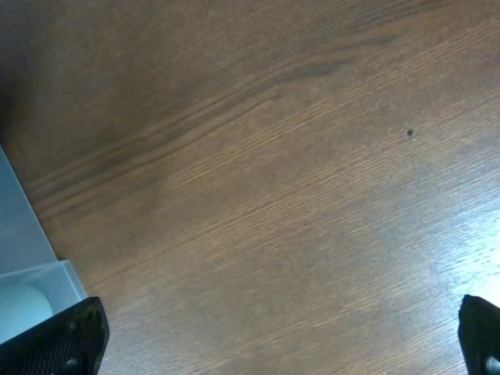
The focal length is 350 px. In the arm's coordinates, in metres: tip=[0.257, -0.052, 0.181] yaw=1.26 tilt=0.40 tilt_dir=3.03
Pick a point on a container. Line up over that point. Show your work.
Container: pixel (2, 283)
Where the gripper would land: (295, 222)
Offset right in the image ~ -0.214 m
Offset up in the image ~ -0.044 m
Image right, in the arm's axes = (cos(yaw), sin(yaw)) = (cos(1.26), sin(1.26)) = (0.306, 0.952)
Image up, in the arm's axes = (-sin(yaw), cos(yaw)) = (-0.952, 0.306)
Move = offset right * image right + offset up * image up = -0.214 * (0.306, 0.952) + (-0.044) * (-0.952, 0.306) = (-0.024, -0.217) m
Target = tip + move = (0.257, -0.052) + (-0.024, -0.217) = (0.233, -0.269) m
Length of the move = sqrt((-0.024)**2 + (-0.217)**2) = 0.218 m
Lined up already (within 0.02 m)? 0.218 >= 0.02, so no
